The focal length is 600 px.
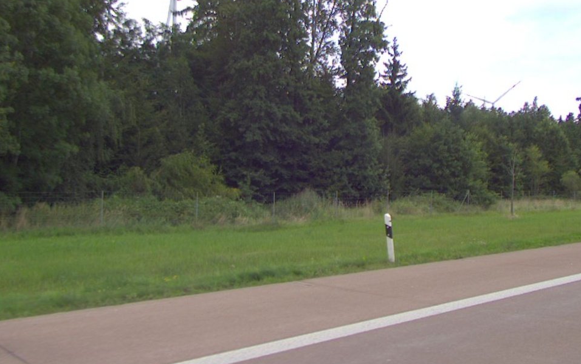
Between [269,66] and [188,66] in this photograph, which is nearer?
[269,66]

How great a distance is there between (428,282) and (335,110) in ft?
141

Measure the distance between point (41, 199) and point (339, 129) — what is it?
2658cm

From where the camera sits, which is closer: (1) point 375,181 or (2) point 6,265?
(2) point 6,265

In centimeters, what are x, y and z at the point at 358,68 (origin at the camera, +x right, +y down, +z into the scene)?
(580, -927, 5153)

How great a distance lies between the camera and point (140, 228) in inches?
1060

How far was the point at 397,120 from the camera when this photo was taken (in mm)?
63022

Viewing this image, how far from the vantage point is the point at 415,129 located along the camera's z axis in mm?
64358

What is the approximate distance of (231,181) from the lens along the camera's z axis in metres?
48.6

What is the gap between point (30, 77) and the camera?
2678cm

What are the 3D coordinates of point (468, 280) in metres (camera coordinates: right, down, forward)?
(2.89, 1.54, 9.91)

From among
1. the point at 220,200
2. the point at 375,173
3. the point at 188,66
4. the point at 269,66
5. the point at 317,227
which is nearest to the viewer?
the point at 317,227

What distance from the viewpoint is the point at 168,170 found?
130 ft

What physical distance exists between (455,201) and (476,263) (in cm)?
4212

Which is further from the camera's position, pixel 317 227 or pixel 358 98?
pixel 358 98

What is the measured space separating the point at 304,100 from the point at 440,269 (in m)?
39.2

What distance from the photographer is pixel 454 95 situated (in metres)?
69.3

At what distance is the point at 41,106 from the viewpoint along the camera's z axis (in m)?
27.0

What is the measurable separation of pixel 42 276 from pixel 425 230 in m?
18.7

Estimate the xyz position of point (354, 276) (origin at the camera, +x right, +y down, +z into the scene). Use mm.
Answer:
(1083, 1526, 10197)

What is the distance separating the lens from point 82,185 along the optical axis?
3551 centimetres

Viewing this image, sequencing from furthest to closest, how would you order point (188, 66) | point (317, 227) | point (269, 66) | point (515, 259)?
point (188, 66), point (269, 66), point (317, 227), point (515, 259)

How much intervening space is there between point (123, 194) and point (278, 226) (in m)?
12.0
